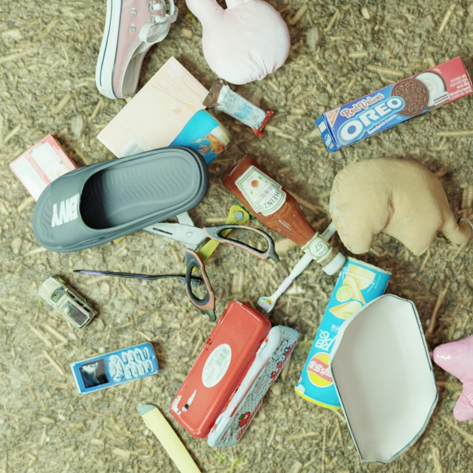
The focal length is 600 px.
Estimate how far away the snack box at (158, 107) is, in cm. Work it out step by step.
Opposite edges: (192, 75), (116, 156)
Physical size parallel to the image plane ≈ 15.8 cm
Size in the image = sqrt((192 - 116)^2 + (156 - 75)^2) = 111 px
Depth = focal length * physical size / size in the image = 600 * 15.8 / 111 = 85.4 cm
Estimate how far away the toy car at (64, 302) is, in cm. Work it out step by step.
Opposite edges: (43, 281), (90, 321)
Physical size parallel to the image plane ≈ 9.0 cm
Size in the image = sqrt((90 - 43)^2 + (321 - 281)^2) = 62 px
Depth = focal length * physical size / size in the image = 600 * 9.0 / 62 = 87.1 cm
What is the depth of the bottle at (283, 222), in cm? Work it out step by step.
Opposite edges: (232, 167), (340, 270)
Physical size parallel to the image plane ≈ 20.9 cm
Size in the image = sqrt((340 - 232)^2 + (270 - 167)^2) = 149 px
Depth = focal length * physical size / size in the image = 600 * 20.9 / 149 = 84.2 cm
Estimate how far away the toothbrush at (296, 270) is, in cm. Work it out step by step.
Opposite edges: (335, 229), (261, 308)
Physical size parallel to the image plane ≈ 15.9 cm
Size in the image = sqrt((335 - 261)^2 + (308 - 229)^2) = 108 px
Depth = focal length * physical size / size in the image = 600 * 15.9 / 108 = 88.3 cm
